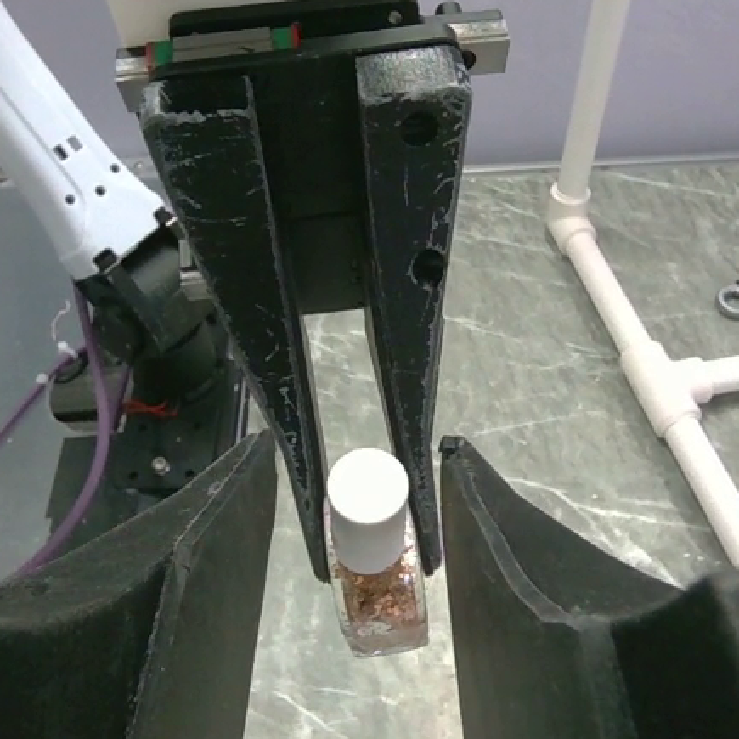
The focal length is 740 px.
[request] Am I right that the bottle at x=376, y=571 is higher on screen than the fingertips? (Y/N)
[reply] N.
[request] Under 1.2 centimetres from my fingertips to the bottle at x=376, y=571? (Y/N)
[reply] N.
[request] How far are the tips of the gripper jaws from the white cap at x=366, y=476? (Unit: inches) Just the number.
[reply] 0.4
